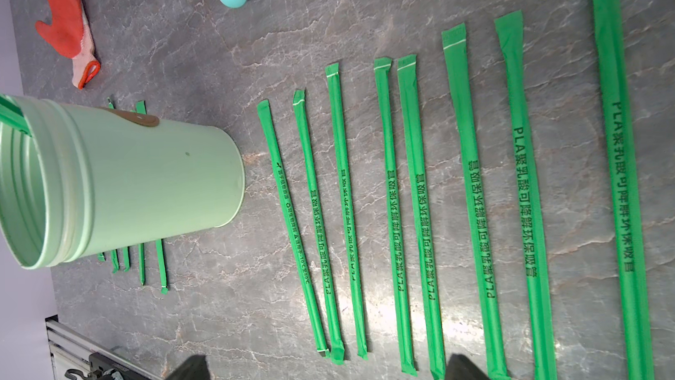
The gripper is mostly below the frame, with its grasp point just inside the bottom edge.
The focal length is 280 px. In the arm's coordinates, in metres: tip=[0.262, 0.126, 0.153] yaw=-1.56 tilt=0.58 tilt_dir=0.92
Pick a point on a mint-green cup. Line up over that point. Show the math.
Mint-green cup: at (100, 185)
Where the gripper would land: (408, 263)
Error right in the picture ≈ -0.171 m
Error up in the picture ≈ 0.057 m
Picture right, in the arm's axes = (cos(yaw), sin(yaw)) = (cos(-1.56), sin(-1.56)) = (0.011, -1.000)
Picture up, in the arm's axes = (-sin(yaw), cos(yaw)) = (1.000, 0.011)
Move = error right · picture right + error up · picture up = -0.171 · (0.011, -1.000) + 0.057 · (1.000, 0.011) = (0.055, 0.172) m
New position = tip + move = (0.262, 0.126) + (0.055, 0.172) = (0.317, 0.298) m
Distance to move = √(0.055² + 0.172²) = 0.181 m
Lined up before the move (within 0.02 m)? 0.181 ≥ 0.02, so no
